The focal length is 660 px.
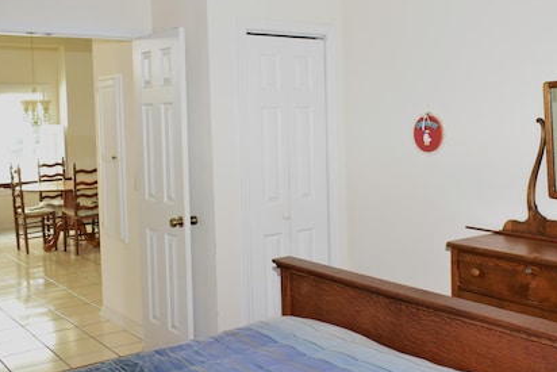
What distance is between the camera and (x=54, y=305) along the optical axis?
5.93 metres

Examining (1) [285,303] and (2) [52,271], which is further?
(2) [52,271]

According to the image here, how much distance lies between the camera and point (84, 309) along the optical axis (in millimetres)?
5771

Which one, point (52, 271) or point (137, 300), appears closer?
point (137, 300)

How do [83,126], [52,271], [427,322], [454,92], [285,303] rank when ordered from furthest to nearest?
[83,126]
[52,271]
[454,92]
[285,303]
[427,322]

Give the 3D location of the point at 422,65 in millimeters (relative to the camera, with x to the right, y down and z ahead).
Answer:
(849, -709, 3829)

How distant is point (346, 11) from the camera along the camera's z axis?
437 centimetres

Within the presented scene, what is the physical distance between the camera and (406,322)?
2312mm

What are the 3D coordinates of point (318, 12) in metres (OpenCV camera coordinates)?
(0.26, -1.14, 4.29)

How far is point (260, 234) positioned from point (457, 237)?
3.99 feet

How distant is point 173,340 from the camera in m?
4.06

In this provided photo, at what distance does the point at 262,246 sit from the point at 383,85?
1.27 m

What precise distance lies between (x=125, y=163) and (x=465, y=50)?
106 inches

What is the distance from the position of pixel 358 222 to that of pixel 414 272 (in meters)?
0.58

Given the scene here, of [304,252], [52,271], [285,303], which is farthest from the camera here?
[52,271]

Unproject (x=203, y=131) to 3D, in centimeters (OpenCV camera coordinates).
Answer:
(-45, -32, 397)

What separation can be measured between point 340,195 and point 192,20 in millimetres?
1508

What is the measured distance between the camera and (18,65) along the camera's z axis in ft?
31.7

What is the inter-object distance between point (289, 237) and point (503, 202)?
144 cm

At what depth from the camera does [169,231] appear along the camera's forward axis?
158 inches

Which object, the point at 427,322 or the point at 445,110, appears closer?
the point at 427,322

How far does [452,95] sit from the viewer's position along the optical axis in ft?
12.0

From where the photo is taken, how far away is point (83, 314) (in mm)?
5614
